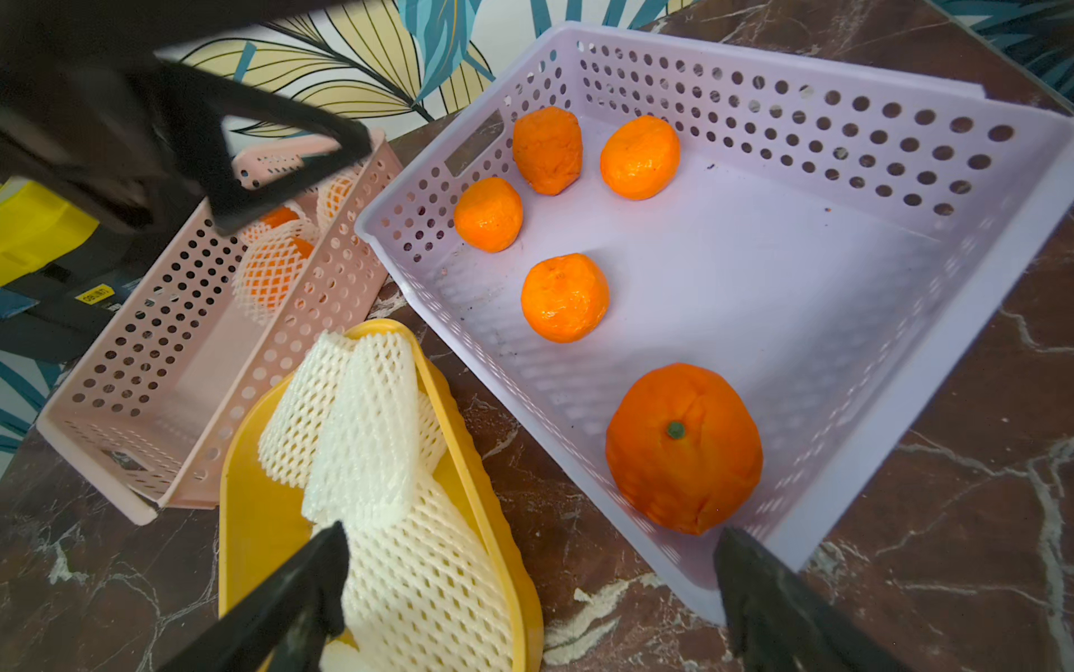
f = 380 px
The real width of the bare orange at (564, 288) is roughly 0.06 metres.
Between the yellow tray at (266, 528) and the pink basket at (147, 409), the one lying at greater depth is the pink basket.
